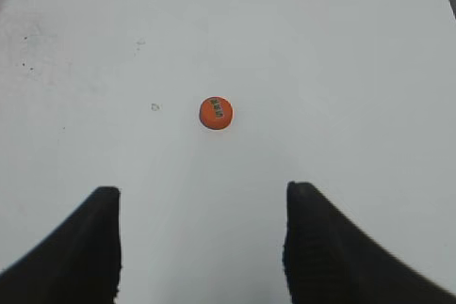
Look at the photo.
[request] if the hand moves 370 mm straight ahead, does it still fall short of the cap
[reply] no
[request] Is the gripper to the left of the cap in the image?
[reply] yes
